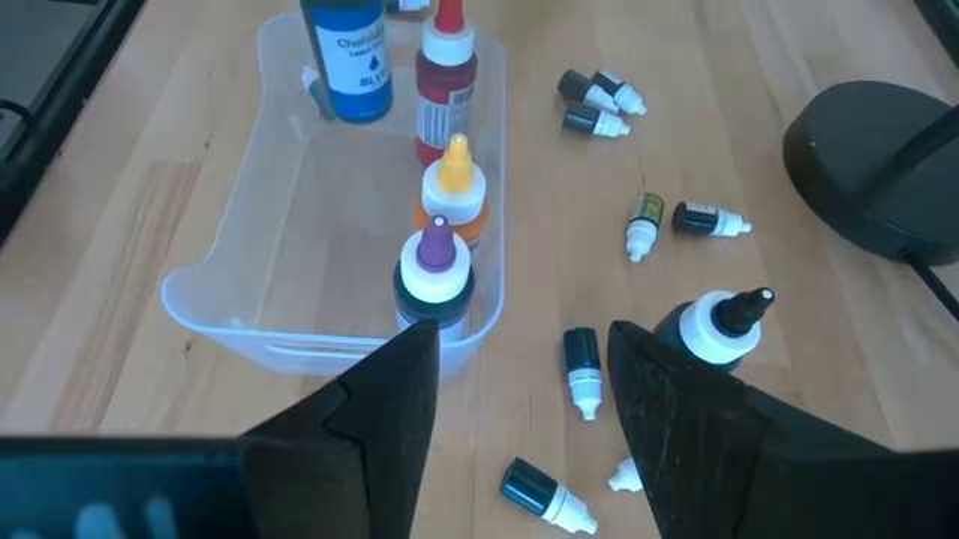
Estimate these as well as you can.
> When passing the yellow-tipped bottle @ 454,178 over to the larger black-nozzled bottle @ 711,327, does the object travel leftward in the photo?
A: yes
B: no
B: no
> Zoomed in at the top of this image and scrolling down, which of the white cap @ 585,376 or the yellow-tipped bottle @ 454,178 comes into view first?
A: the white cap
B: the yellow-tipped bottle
B: the yellow-tipped bottle
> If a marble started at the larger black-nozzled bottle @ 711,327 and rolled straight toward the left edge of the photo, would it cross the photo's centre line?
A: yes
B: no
A: yes
